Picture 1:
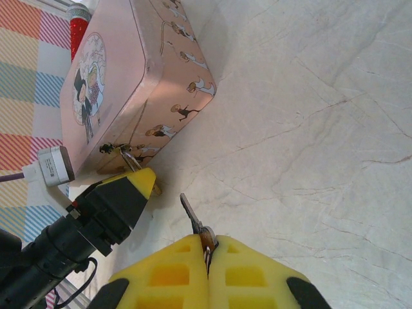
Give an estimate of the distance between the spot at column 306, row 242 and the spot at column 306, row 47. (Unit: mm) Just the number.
155
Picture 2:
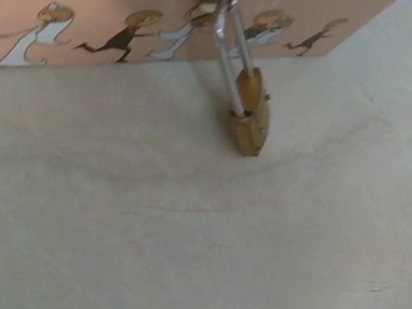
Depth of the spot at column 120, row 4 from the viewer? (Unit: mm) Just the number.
166
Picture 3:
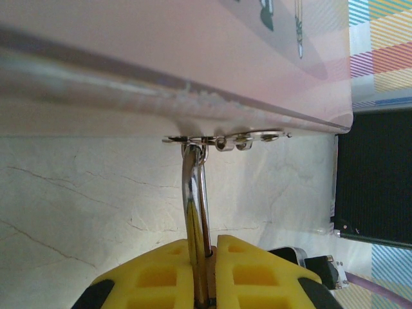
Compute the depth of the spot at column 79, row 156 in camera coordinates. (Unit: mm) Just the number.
106
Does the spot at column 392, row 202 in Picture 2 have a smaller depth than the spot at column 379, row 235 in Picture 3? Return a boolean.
true
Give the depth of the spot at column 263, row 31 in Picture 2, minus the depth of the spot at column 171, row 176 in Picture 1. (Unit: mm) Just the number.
-101
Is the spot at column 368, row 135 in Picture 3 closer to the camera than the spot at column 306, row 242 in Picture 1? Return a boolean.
false
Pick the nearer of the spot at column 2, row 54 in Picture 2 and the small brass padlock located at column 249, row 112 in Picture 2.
spot at column 2, row 54 in Picture 2
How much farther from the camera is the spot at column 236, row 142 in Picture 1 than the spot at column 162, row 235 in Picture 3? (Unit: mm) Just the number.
104
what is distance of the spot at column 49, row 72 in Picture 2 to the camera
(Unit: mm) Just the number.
191
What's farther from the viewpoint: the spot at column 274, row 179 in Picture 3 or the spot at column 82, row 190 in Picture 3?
spot at column 274, row 179 in Picture 3
